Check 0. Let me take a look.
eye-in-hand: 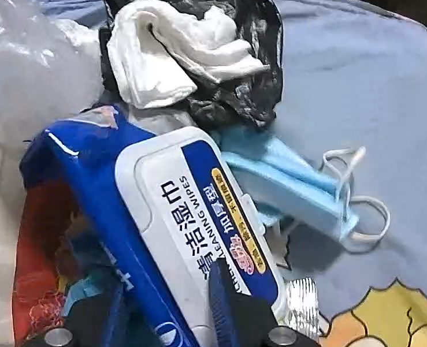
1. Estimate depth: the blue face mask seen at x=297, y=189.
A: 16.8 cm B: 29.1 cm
A
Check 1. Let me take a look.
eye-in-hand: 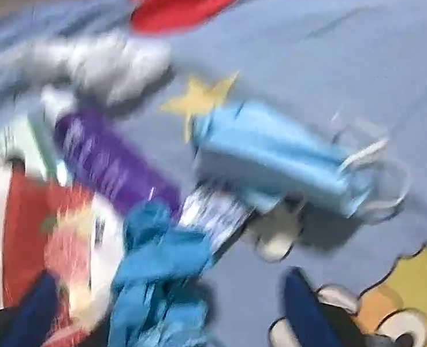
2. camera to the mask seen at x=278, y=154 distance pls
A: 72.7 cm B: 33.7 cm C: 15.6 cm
C
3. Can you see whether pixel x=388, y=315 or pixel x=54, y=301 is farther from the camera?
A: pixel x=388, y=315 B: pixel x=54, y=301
A
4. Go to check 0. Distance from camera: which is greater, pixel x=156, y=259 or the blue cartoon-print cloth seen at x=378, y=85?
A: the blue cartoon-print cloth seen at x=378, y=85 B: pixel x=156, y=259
A
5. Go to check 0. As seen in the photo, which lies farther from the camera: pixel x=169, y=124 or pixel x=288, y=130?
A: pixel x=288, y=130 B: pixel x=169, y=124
A
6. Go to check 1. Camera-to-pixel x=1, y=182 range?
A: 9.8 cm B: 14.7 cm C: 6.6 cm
B
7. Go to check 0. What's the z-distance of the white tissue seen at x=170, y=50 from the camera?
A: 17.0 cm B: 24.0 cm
A
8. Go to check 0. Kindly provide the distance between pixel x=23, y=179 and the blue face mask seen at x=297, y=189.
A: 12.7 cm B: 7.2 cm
A
